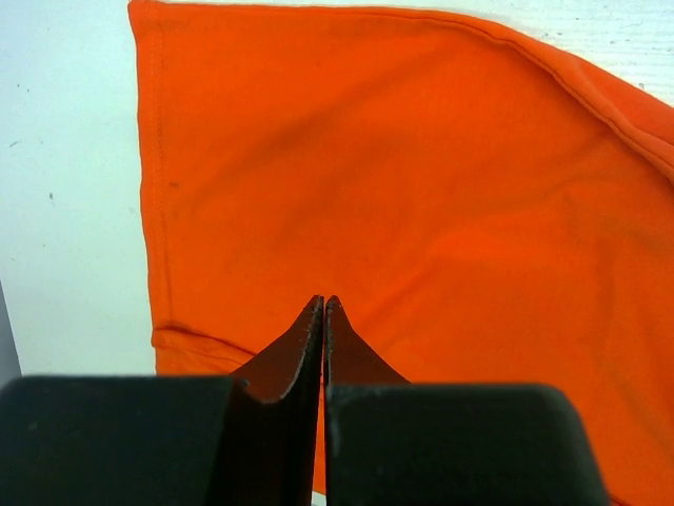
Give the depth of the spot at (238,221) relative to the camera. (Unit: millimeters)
276 mm.

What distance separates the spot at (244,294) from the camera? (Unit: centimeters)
29.1 cm.

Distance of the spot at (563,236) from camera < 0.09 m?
No.

